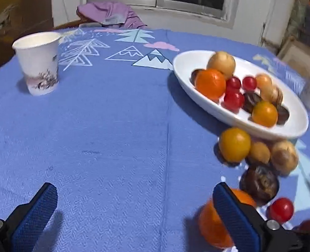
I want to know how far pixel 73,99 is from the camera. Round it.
Roughly 0.25 m

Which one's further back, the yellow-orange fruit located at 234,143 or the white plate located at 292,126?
The white plate

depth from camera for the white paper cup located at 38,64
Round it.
Roughly 0.22 m

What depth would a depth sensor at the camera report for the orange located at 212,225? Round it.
Roughly 0.12 m

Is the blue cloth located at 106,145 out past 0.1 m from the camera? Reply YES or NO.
YES

